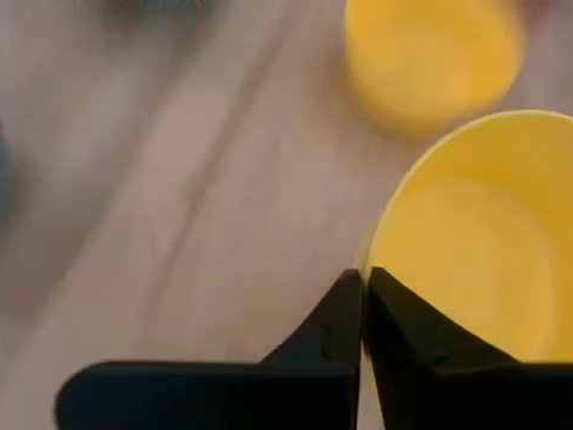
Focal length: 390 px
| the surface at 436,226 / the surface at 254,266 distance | 0.125 m |
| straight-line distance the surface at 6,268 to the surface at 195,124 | 0.136 m |
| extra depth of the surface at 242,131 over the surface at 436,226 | 0.127 m |
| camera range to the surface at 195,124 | 0.267 m |
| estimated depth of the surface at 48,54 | 0.275 m |
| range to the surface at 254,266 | 0.238 m |
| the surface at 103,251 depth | 0.233 m |
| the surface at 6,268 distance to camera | 0.226 m |
